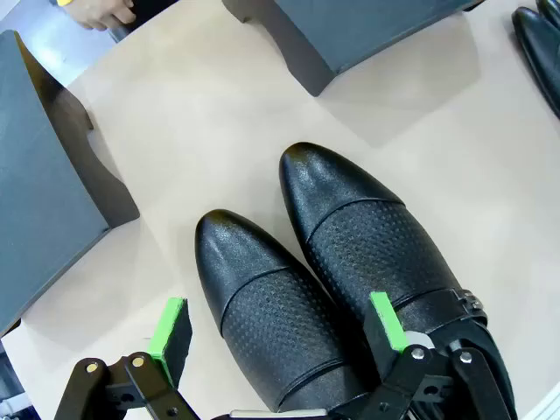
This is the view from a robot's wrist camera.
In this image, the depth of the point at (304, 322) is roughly 18 cm.
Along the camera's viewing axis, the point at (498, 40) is 26 cm out.
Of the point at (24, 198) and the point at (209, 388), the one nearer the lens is the point at (24, 198).
